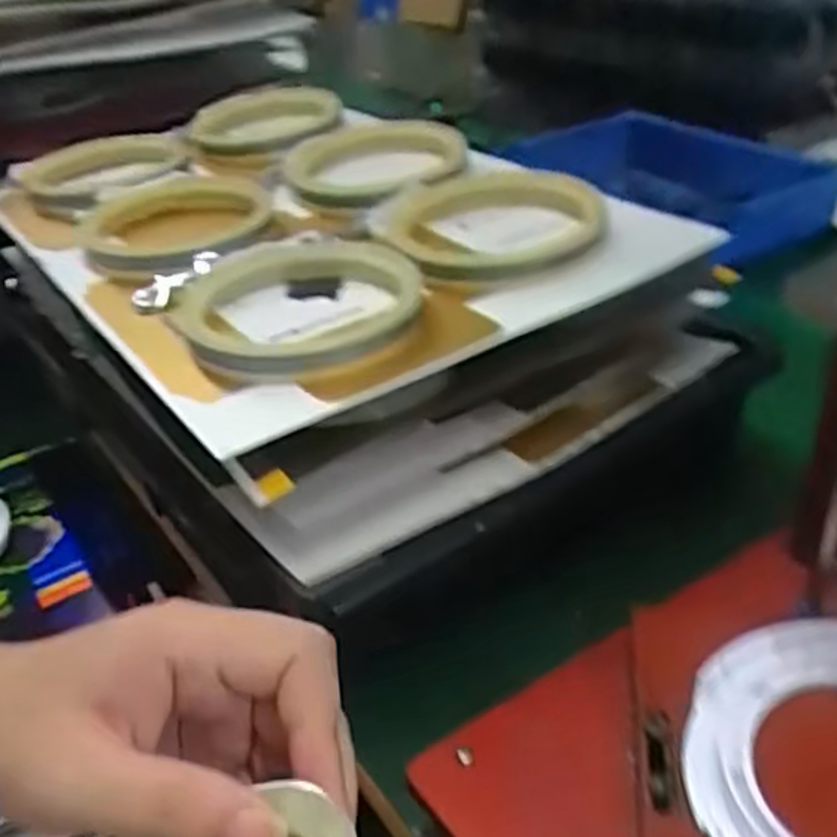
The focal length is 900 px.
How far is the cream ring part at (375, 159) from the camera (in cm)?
62.8
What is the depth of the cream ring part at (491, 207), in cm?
52.5
